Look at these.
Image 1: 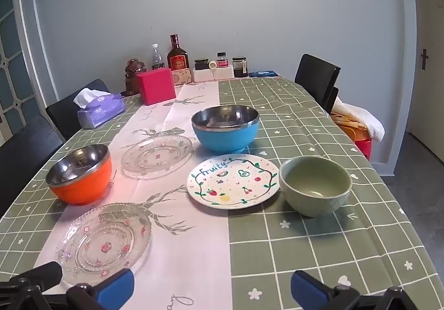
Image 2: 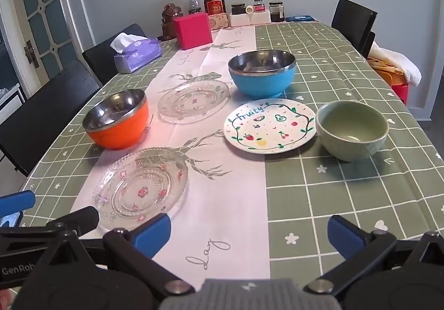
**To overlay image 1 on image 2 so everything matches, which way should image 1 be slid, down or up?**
Up

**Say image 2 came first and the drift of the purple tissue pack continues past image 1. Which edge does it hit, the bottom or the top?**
The bottom

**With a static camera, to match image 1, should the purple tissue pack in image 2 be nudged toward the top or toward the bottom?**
Toward the bottom

